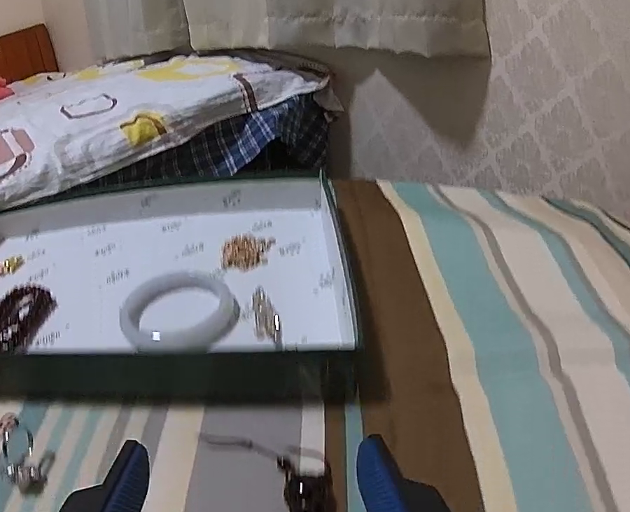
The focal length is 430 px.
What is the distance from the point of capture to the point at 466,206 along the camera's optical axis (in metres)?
0.428

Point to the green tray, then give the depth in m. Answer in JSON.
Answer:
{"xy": [124, 381], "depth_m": 0.183}

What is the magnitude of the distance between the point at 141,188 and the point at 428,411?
296mm

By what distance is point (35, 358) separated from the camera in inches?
6.69

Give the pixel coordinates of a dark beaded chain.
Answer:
(307, 504)

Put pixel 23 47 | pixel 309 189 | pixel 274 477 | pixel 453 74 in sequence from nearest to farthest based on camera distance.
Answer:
1. pixel 274 477
2. pixel 309 189
3. pixel 453 74
4. pixel 23 47

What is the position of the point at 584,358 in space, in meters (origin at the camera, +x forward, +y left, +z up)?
(0.223, -0.170, -0.052)

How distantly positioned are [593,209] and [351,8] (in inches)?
25.30

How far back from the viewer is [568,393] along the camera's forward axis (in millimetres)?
200

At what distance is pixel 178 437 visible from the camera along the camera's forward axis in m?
0.175

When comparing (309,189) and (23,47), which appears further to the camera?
(23,47)

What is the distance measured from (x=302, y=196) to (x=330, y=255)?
84 millimetres

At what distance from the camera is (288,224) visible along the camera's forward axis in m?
0.350

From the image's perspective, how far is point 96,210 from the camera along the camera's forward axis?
0.356 meters

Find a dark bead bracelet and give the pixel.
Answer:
[23, 314]

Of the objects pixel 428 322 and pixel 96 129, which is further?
pixel 96 129

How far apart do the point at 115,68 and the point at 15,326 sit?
4.506ft

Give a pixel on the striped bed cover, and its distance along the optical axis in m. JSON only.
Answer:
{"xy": [509, 353], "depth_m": 0.225}

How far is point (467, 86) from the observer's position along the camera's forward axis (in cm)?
76.9

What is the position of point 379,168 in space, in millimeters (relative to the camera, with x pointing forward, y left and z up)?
(1018, -157, 214)

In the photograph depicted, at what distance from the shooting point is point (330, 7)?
83.8 centimetres

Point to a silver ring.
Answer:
(23, 458)

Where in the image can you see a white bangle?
[184, 314]
